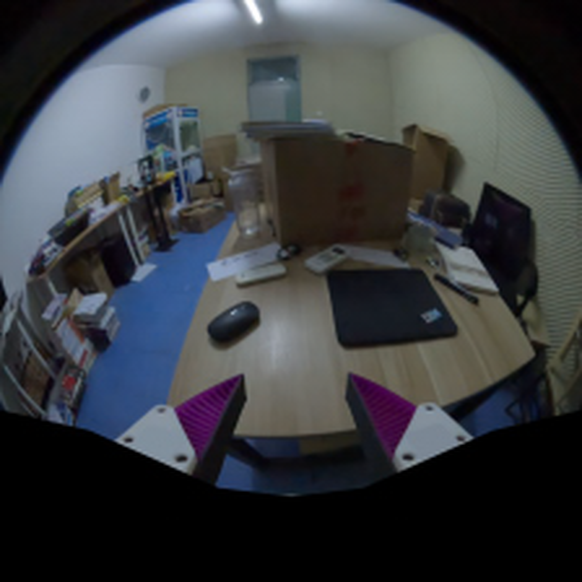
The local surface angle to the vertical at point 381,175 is 1 deg.
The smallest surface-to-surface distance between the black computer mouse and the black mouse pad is 13.6 cm.
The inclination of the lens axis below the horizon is 39 deg.
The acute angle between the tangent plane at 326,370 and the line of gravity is 90 deg.
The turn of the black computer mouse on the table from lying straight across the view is 48 deg.
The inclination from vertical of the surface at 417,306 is 90 deg.
